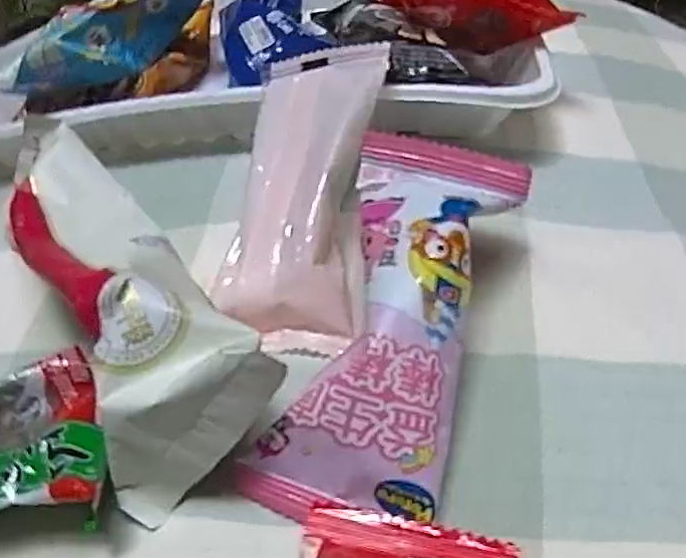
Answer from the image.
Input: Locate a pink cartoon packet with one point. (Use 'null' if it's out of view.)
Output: 405,330
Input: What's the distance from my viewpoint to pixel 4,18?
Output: 1790 millimeters
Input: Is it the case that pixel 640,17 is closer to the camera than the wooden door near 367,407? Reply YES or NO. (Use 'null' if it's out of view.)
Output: null
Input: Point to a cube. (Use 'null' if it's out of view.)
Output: null
